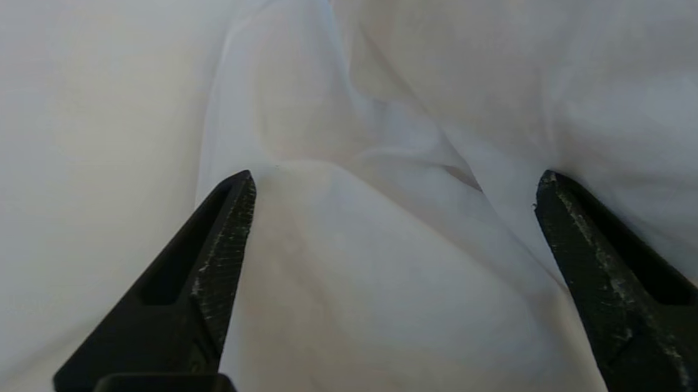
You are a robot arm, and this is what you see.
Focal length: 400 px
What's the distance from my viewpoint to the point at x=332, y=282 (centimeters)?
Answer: 13.4
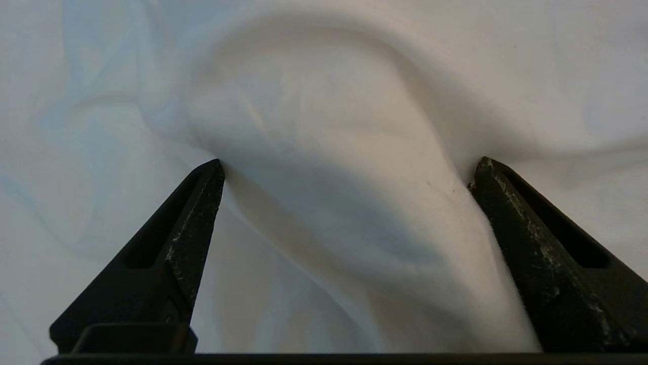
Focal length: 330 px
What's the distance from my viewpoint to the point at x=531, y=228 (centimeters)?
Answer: 8.2
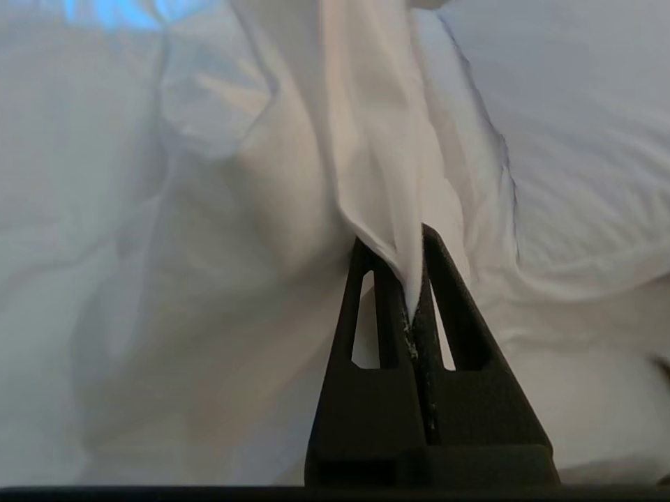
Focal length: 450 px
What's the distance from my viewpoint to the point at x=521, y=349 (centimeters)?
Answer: 51.0
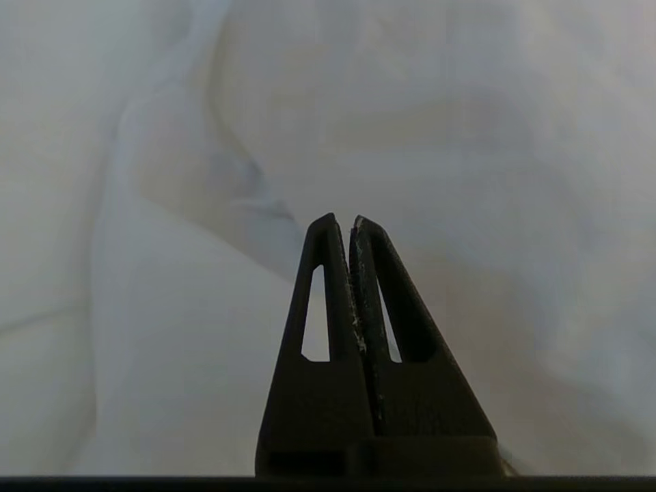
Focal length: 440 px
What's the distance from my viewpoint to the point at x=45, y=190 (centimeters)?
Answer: 23.6
